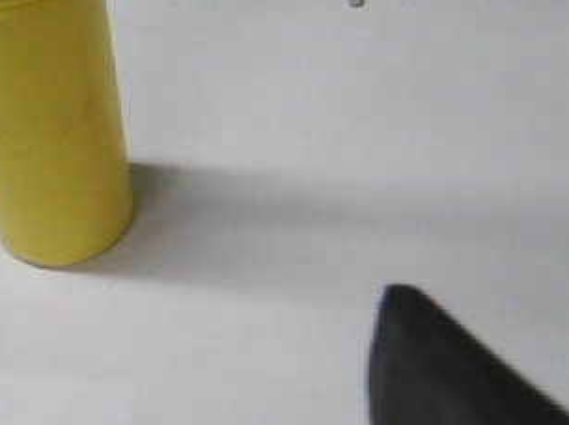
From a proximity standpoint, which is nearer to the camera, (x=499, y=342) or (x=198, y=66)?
(x=499, y=342)

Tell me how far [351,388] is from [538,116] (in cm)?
17.2

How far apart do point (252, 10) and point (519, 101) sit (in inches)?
5.71

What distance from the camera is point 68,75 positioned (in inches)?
12.18

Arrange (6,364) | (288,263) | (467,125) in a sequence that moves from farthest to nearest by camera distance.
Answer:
(467,125), (288,263), (6,364)

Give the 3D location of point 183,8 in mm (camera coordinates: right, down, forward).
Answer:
(-55, -112, 497)

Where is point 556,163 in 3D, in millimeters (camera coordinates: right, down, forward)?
(121, -23, 435)

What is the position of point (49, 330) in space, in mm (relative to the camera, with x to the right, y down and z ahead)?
(-94, 48, 369)

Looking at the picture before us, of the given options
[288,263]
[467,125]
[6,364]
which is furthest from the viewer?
[467,125]

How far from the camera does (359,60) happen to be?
1.556ft

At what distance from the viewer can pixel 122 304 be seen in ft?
1.244

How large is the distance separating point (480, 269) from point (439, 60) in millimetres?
126

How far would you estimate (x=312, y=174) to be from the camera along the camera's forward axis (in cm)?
42.7

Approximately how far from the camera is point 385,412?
0.356ft

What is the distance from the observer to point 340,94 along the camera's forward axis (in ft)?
1.508

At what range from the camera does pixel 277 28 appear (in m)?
0.488

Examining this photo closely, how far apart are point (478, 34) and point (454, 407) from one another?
41.8 centimetres

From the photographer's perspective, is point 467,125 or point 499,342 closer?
point 499,342

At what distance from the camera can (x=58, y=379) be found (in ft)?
1.172

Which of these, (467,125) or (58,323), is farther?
(467,125)

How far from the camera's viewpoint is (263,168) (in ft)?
1.402

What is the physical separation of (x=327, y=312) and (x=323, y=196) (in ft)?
0.194

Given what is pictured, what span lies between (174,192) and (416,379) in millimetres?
322
